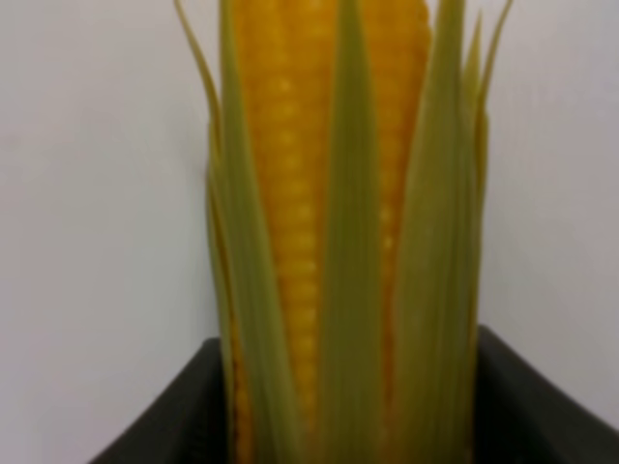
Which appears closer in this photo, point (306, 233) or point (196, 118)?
point (306, 233)

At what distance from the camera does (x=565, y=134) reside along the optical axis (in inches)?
5.81

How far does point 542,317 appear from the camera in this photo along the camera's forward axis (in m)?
0.147

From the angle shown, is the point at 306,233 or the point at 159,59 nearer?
the point at 306,233

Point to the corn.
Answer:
(339, 243)

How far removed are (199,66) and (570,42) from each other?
3.68 inches

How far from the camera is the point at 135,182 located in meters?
0.154

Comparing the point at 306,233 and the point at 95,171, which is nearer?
the point at 306,233

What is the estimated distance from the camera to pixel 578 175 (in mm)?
147

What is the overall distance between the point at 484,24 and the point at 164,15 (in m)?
0.082

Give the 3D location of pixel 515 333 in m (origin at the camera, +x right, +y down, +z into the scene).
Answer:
(0.050, 0.025, 0.147)

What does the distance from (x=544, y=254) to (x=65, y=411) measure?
129 mm

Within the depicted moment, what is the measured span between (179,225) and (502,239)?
0.271 feet

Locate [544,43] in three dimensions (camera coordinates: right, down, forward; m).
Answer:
(0.057, -0.048, 0.148)

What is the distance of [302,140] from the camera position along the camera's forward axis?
95 millimetres

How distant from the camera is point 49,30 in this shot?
0.157 meters

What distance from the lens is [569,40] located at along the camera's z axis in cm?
14.8

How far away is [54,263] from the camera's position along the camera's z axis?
0.155 m
